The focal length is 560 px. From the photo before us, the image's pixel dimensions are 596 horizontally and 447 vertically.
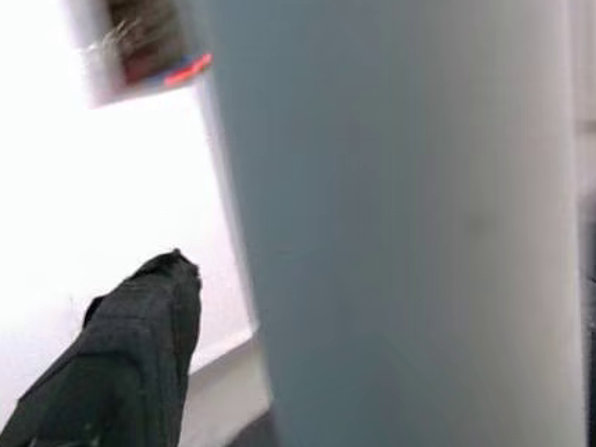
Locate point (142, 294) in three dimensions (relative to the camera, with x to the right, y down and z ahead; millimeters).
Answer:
(-24, 11, 87)

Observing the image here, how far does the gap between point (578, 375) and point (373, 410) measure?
24mm

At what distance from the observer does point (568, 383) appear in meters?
0.06

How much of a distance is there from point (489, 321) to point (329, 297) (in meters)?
0.02

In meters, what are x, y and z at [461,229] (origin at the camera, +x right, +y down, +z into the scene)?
(0.016, 0.001, 0.055)

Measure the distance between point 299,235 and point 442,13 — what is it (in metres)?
0.03

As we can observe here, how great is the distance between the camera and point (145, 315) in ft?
0.26

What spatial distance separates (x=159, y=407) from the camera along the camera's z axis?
7.7 centimetres

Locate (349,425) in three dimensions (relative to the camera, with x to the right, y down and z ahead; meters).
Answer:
(0.005, 0.022, 0.061)

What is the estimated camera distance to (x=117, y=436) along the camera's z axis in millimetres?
65

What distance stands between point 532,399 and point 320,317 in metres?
0.02

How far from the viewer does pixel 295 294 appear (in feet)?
0.20

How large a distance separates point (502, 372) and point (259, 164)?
0.03 metres

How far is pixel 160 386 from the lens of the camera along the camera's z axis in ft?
0.25

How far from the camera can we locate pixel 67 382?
70 mm

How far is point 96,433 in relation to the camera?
2.46 inches

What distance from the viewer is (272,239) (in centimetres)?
6.3

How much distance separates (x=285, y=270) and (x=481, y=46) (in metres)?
0.03
